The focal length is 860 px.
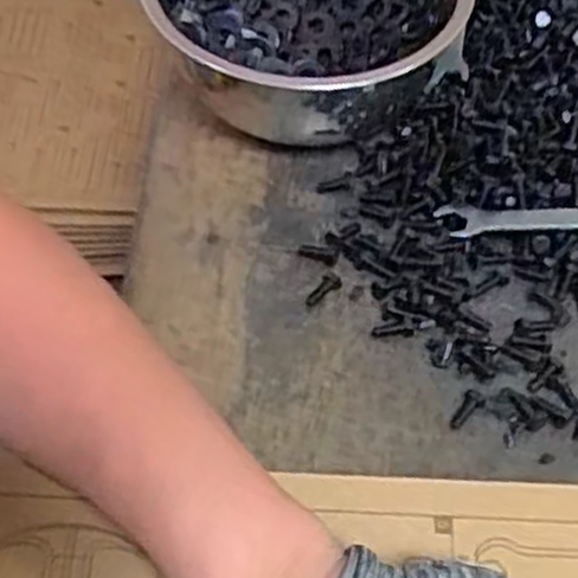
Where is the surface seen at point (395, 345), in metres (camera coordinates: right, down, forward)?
(0.053, 0.028, 0.424)

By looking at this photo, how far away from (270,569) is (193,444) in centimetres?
4.9

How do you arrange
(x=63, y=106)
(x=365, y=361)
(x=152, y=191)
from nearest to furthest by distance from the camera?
(x=365, y=361) → (x=152, y=191) → (x=63, y=106)

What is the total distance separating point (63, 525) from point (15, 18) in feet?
2.554

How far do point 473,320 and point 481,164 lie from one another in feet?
0.294

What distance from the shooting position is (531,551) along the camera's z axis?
338 millimetres

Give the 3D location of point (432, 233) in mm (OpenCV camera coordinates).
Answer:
(77, -28, 458)

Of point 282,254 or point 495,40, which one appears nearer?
point 282,254

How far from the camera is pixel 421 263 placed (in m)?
0.439

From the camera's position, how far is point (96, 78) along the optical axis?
0.923m

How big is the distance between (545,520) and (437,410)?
79 mm

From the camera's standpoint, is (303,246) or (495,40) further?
(495,40)

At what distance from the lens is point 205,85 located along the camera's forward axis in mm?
473

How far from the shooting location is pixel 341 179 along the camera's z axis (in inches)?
18.91

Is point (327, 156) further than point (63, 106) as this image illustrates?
No

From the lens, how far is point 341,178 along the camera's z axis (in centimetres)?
48.1

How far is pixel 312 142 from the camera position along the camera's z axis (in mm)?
478

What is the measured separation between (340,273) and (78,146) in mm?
505

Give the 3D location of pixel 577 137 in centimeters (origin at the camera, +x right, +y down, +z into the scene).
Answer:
(15.6, -8.1, 46.9)

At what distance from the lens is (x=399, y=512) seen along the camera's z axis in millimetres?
343

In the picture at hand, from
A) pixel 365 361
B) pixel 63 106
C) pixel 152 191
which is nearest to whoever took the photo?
pixel 365 361

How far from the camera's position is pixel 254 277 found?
0.443m
